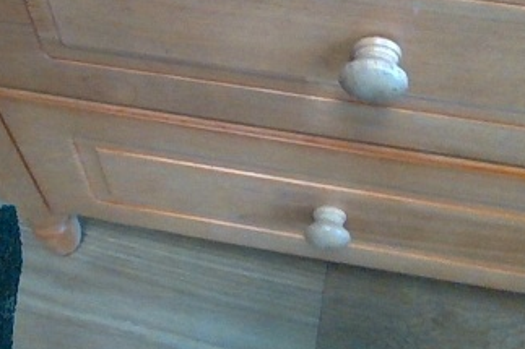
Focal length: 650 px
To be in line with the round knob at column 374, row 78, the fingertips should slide 48 millimetres to the right.
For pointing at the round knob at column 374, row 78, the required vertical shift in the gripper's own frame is down.
